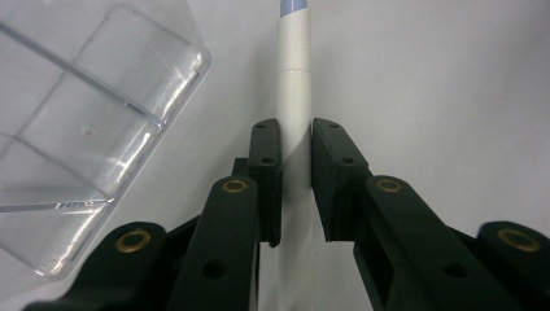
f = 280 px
What's the distance to the spot at (153, 140) from the camera position in cm? 13.7 cm.
For this image, determine the depth of the spot at (372, 100). (in cm) 13.9 cm.
I'd like the distance from the camera to the white pen at (293, 83). (in cm) 9.5 cm.
What's the distance from my viewpoint to the spot at (523, 43) in cm? 14.3 cm.
What's the distance to the spot at (192, 99) from the camera position in cm? 14.0 cm.
Can you tell how far the spot at (507, 44) is from the camera in cm? 14.3 cm.
What is the distance between the spot at (507, 44) and the white pen at (293, 83), measured point to point in cm? 12.7 cm.
how far between the spot at (335, 33) and the spot at (153, 140)
(in cm) 10.6 cm.
